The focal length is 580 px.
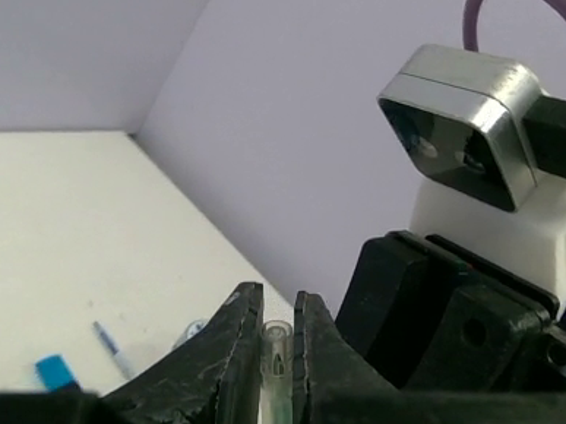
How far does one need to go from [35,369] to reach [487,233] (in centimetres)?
46.6

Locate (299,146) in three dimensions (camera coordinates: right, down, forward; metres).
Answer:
(0.024, -0.093, 0.839)

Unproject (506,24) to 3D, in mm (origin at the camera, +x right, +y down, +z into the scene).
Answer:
(264, -221, 676)

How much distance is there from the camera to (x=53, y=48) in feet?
2.46

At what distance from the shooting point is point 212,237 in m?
0.85

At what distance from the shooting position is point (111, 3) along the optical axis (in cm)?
76.6

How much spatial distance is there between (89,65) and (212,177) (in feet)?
0.80

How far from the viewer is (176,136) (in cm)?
95.1

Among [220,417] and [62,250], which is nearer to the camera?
[220,417]

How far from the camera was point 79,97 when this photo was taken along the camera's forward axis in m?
0.84

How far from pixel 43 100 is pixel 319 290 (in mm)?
469

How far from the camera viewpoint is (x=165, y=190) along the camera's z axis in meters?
0.87

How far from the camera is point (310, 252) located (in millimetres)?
849

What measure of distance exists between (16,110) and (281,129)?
359 mm

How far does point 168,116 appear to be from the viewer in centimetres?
95.5

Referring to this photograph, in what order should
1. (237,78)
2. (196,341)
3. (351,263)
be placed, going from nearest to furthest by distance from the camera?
(196,341) < (351,263) < (237,78)

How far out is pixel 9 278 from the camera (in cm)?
57.8

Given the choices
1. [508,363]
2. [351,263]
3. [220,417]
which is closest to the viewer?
[220,417]

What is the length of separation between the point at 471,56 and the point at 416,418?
0.14 meters

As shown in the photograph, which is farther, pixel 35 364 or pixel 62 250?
pixel 62 250

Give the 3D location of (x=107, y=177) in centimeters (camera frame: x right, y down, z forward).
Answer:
(-24.4, -4.7, 81.3)

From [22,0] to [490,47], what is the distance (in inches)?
21.56

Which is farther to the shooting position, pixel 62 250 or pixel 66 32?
pixel 66 32
